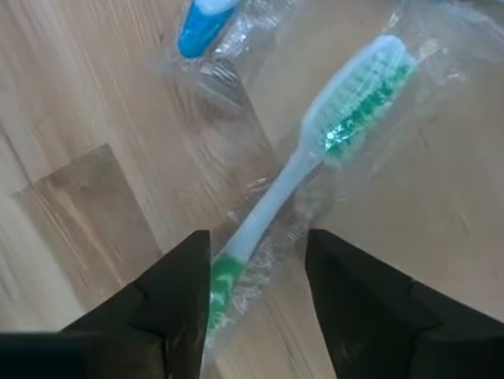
Can you confirm the jaws are lined up with the wrapped green toothbrush at column 307, row 170 to within 4 centimetres? (Y/N) Y.
Where along the depth axis is the wrapped green toothbrush at column 307, row 170, counting from the camera? Use centimeters. Answer in a sentence. By my estimate, the wrapped green toothbrush at column 307, row 170 is 10.9 centimetres from the camera.
